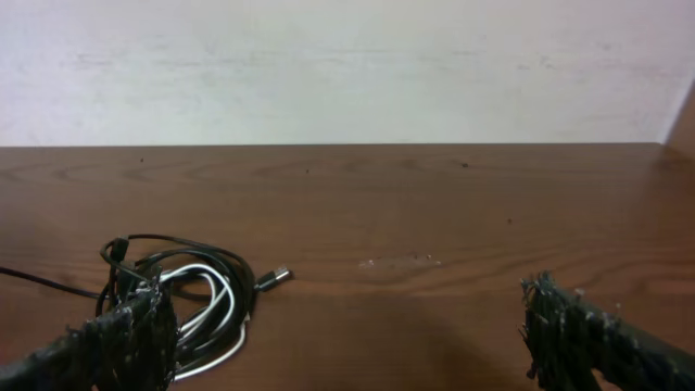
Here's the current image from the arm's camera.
### Which has the lower depth value, point x=229, y=128 or point x=34, y=295?
Point x=34, y=295.

### Point x=54, y=213 or point x=250, y=106, farther from camera?
Point x=250, y=106.

### From this vantage point, how far off is point x=295, y=48? Round it. Write numbers in words.
Fifty-three centimetres.

### please estimate depth for point x=654, y=84
Round it. Write numbers in words.
Fifty-five centimetres.

